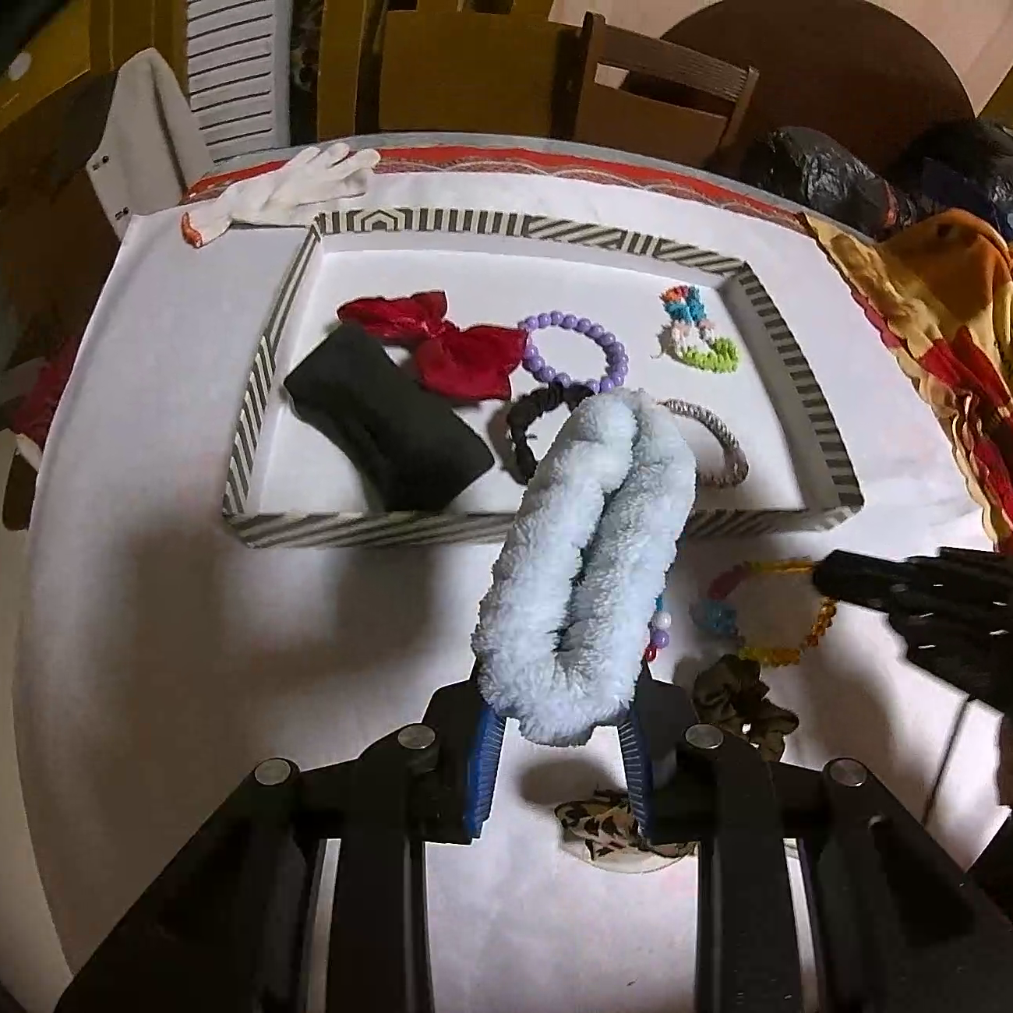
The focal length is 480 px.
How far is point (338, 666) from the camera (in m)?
0.177
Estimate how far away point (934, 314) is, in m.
0.476
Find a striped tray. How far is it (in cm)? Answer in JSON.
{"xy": [820, 466], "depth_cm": 27.5}
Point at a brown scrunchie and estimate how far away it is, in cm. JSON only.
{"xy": [728, 694], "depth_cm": 19.9}
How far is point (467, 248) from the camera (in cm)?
29.3
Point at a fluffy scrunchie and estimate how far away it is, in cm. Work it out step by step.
Location: (586, 557)
Opposite edges: (506, 541), (662, 589)
Size in the image = sqrt((662 - 506)^2 + (589 - 541)^2) = 163 px
True size ≈ 3.3 cm
Depth = focal length * true size / size in the image = 480 * 3.3 / 163 = 9.7 cm
